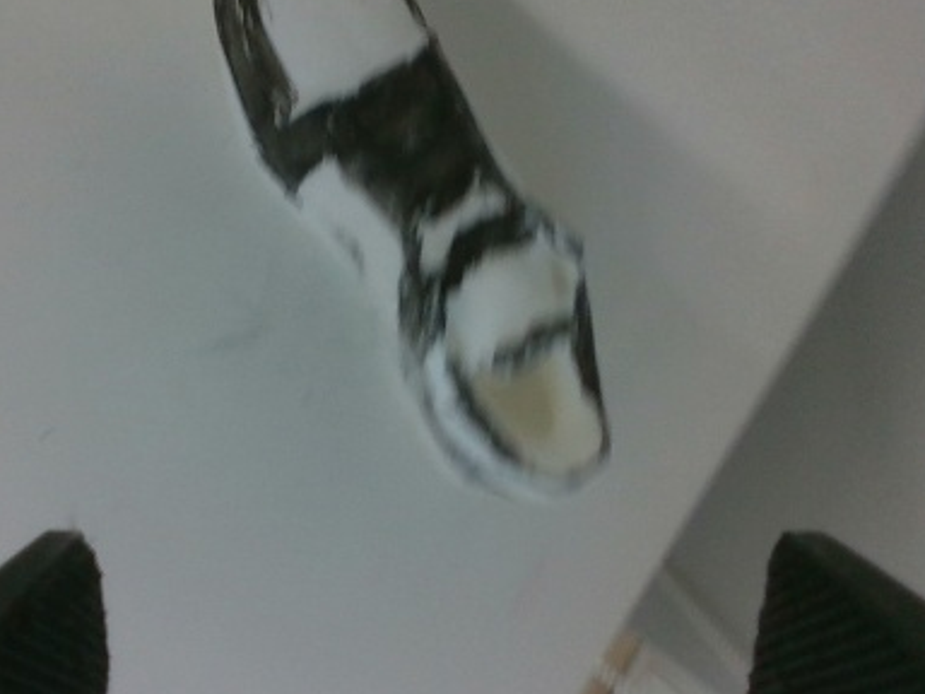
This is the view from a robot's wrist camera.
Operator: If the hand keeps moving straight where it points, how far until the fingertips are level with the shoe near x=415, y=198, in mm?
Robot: 140 mm
